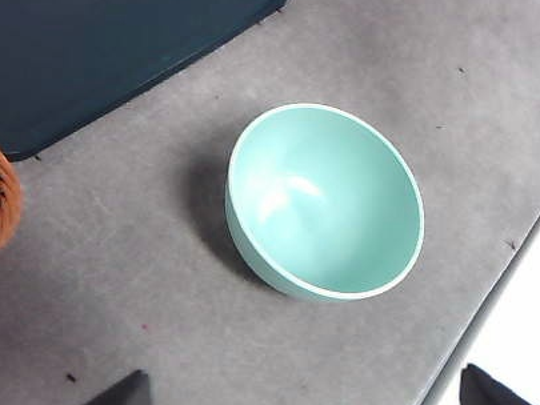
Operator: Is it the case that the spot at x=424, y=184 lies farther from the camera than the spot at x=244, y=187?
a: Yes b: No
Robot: a
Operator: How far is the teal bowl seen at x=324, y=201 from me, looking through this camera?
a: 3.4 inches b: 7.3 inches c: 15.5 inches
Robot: c
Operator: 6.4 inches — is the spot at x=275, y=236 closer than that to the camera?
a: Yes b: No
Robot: b
